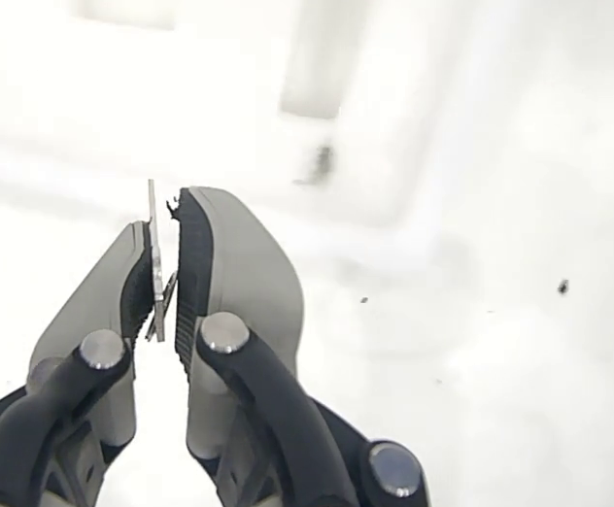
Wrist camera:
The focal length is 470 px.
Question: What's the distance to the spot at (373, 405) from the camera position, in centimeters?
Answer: roughly 28.3 cm

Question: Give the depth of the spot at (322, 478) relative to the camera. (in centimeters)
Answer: roughly 6.9 cm

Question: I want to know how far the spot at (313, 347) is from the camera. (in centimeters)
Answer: roughly 26.8 cm

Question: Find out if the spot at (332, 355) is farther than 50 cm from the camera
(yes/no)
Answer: no

